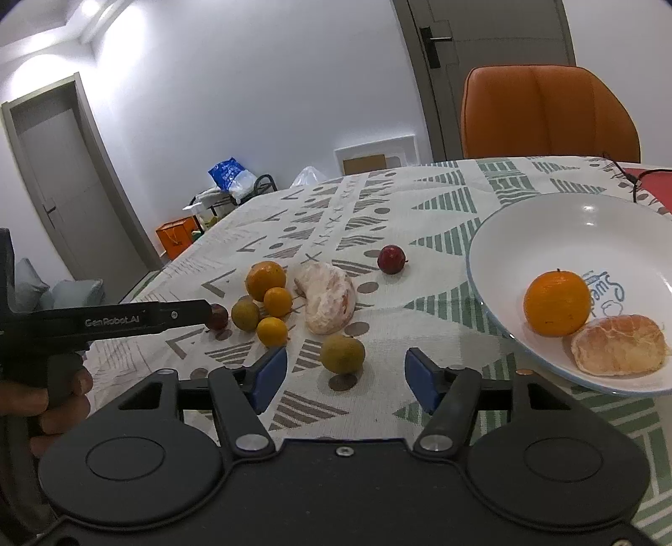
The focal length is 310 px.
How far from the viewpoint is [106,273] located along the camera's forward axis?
2109 mm

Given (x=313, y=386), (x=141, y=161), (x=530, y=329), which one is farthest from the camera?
(x=141, y=161)

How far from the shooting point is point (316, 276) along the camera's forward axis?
278mm

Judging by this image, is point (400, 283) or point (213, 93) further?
point (213, 93)

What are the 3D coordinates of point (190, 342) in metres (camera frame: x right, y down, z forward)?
(-0.150, 0.064, 0.274)

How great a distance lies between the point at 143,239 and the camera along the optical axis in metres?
2.38

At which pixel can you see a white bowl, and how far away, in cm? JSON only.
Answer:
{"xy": [496, 235], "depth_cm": 22.0}

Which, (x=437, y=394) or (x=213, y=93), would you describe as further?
(x=213, y=93)

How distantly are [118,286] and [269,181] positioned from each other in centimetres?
167.5

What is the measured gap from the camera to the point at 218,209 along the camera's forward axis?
2.08 m

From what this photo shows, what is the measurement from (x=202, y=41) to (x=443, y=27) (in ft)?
4.82

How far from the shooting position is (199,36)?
1412 mm

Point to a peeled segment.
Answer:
(620, 345)

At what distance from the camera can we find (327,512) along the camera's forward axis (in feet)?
0.13

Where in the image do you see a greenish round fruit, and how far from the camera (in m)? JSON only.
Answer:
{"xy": [342, 354], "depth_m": 0.187}

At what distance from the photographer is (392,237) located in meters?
0.32

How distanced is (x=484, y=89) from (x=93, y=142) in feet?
9.32

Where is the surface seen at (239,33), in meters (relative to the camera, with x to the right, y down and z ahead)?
(-0.633, -1.462, 1.377)

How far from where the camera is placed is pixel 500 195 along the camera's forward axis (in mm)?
325

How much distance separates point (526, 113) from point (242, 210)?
672 mm
